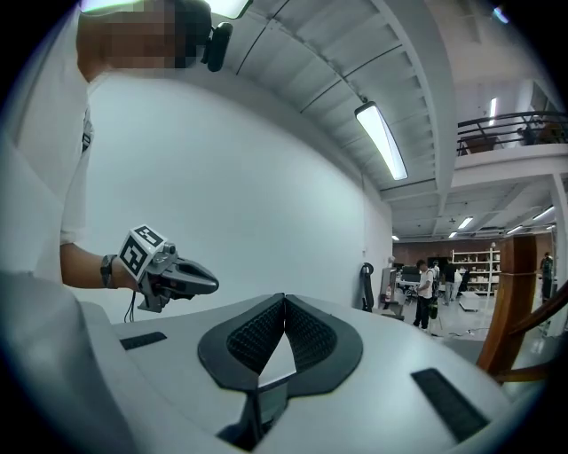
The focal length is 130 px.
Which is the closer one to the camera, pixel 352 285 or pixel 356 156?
pixel 352 285

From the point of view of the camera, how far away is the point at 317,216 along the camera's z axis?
1087mm

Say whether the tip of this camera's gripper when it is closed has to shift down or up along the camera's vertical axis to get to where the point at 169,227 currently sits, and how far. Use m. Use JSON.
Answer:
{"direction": "up", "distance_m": 0.056}

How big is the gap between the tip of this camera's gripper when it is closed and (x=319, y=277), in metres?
1.068

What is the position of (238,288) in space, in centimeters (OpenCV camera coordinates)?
(-26.2, 33.2, 67.5)

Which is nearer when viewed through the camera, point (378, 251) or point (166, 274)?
point (166, 274)

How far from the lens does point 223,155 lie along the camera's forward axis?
65.8 centimetres

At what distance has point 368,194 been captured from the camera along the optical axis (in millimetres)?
1889

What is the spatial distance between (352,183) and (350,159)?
1.183 ft

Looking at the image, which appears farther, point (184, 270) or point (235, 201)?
point (235, 201)

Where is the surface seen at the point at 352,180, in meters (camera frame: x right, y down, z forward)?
(0.854, -0.613, 1.561)

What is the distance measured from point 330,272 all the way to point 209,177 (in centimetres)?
118.2

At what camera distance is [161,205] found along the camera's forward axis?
47.7 centimetres

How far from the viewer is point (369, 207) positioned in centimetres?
185.2

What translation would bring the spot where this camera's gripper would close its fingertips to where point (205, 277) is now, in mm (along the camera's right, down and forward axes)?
(-148, 43, 119)

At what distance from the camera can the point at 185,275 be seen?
200mm

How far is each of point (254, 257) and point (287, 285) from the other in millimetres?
325

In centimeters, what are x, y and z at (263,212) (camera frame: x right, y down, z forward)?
(-13.9, -9.6, 79.8)

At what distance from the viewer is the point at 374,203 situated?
2.056m

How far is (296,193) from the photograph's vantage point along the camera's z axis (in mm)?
971

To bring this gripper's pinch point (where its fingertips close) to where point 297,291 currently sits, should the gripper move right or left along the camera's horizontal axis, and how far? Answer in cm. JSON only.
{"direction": "right", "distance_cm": 9.2}

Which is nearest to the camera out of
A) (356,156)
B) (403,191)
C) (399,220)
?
(356,156)

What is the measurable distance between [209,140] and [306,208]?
791 mm

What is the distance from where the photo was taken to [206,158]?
1.977 ft

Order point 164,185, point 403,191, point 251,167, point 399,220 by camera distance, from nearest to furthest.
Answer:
1. point 164,185
2. point 251,167
3. point 403,191
4. point 399,220

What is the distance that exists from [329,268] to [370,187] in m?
1.672

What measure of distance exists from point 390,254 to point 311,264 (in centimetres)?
282.0
